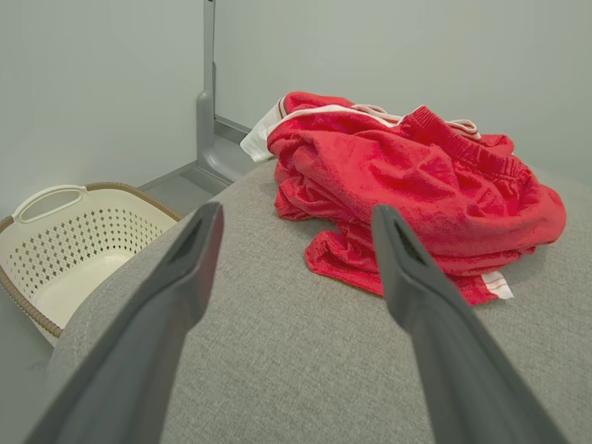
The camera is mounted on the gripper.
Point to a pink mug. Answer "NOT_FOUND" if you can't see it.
NOT_FOUND

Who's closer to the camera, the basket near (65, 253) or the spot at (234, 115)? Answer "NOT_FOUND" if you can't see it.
basket near (65, 253)

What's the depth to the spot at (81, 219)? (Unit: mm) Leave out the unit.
666

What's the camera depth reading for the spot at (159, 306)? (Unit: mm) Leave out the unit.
74

